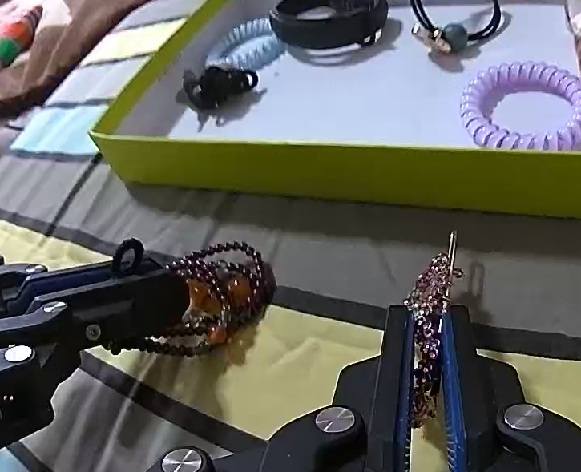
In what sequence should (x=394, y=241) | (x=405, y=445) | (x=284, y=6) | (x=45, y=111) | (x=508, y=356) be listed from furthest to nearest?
1. (x=45, y=111)
2. (x=284, y=6)
3. (x=394, y=241)
4. (x=508, y=356)
5. (x=405, y=445)

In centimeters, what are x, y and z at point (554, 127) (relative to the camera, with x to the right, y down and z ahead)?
(9.7, -4.1, 16.1)

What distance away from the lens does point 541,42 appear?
19.3 centimetres

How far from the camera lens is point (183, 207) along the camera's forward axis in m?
0.219

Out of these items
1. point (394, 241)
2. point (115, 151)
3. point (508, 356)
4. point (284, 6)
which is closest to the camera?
point (508, 356)

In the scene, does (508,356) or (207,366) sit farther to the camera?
(207,366)

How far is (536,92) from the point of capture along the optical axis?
17.5 centimetres

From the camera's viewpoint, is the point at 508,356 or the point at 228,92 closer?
the point at 508,356

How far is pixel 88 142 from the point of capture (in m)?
0.298

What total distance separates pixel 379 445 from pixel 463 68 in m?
0.178

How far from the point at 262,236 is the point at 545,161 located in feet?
0.352

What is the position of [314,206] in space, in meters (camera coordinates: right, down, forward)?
(0.009, -0.011, 0.188)

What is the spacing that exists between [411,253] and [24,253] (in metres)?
0.217

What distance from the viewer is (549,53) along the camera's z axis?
0.611 ft

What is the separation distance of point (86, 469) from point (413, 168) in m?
0.160

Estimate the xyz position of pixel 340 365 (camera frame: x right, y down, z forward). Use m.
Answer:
(0.014, 0.039, 0.146)

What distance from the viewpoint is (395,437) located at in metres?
0.073

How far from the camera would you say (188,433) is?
152 mm

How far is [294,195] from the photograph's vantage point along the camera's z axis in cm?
19.5

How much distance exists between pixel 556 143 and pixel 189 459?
148 millimetres

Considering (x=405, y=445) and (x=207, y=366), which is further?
(x=207, y=366)

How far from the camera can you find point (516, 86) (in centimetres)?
17.8

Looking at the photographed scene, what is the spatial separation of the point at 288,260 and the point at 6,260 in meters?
0.190
